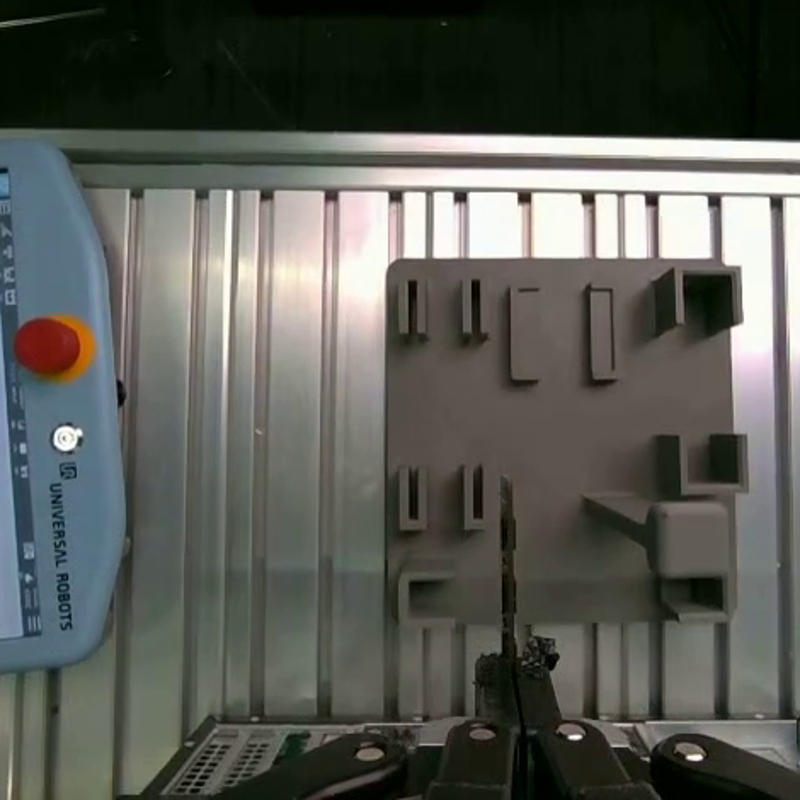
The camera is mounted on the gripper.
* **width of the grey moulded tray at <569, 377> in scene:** 0.20 m
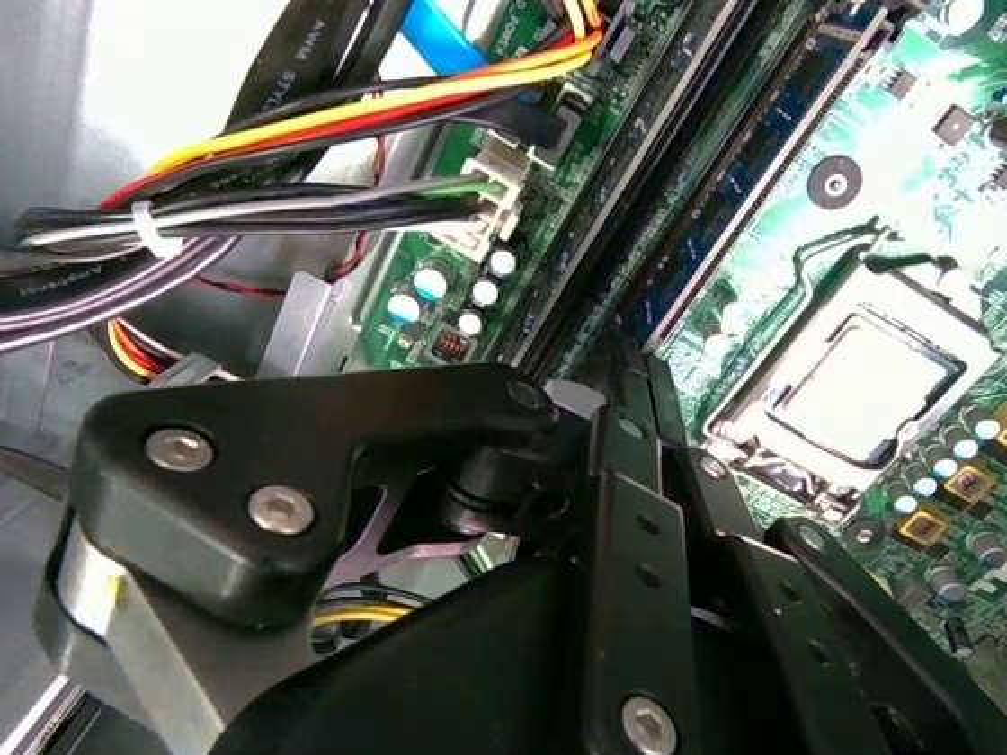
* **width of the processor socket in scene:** 0.07 m
